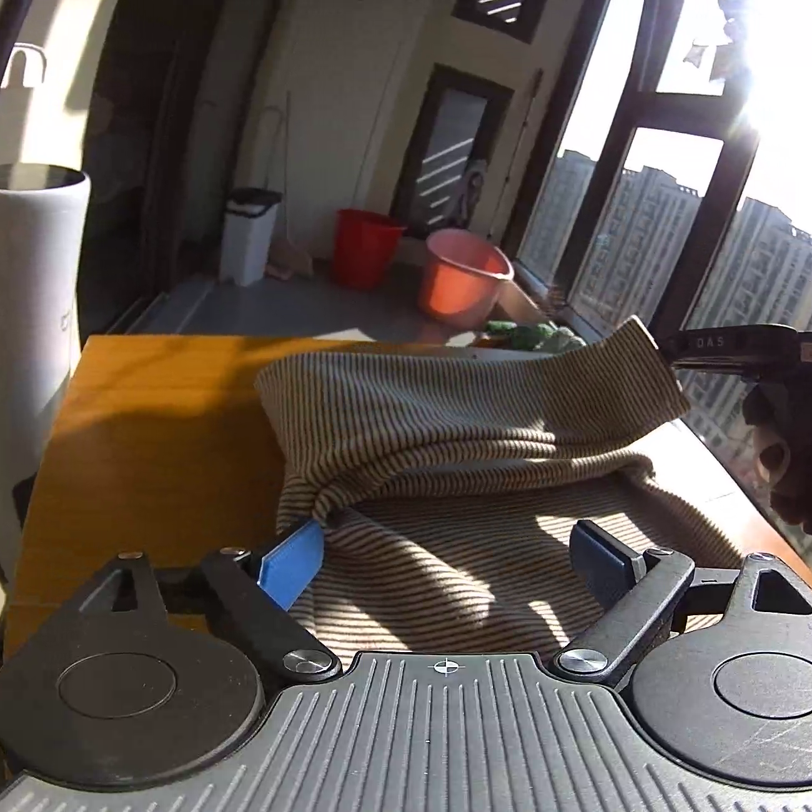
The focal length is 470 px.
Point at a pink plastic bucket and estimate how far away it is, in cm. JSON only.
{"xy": [465, 269], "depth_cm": 188.5}
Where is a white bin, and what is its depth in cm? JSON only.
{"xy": [250, 212], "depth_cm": 160.4}
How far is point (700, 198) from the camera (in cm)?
125.2
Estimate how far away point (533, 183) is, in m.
2.224
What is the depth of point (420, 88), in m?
1.926
